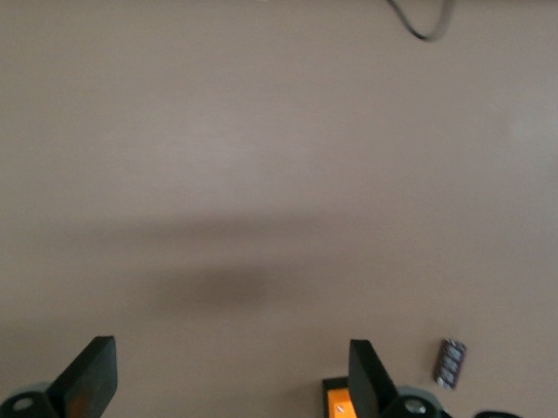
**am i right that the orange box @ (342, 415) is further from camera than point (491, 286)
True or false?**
False.

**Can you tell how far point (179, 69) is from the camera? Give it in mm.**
494

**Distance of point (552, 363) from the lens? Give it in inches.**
24.0

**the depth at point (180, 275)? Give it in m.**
0.518

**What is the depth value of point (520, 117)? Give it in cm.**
56.7

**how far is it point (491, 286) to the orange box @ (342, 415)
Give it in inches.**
11.2

